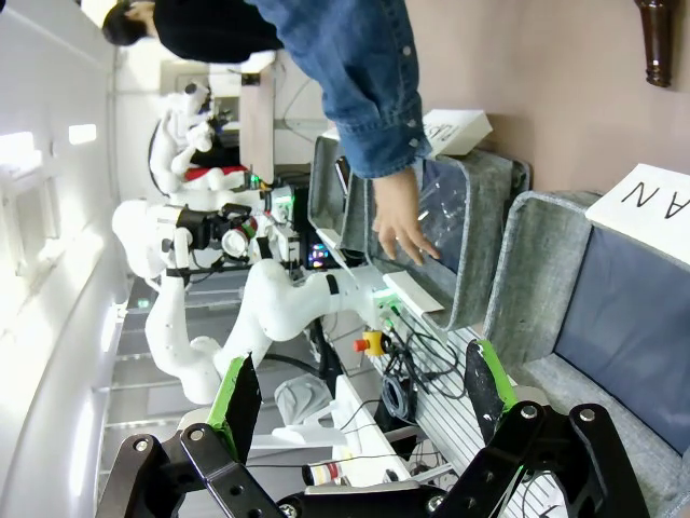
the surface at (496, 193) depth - 0.4 metres
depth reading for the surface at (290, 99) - 2.0 metres
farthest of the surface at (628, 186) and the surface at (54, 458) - the surface at (54, 458)
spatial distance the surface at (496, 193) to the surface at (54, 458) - 3.1 metres
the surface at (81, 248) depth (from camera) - 3.3 metres
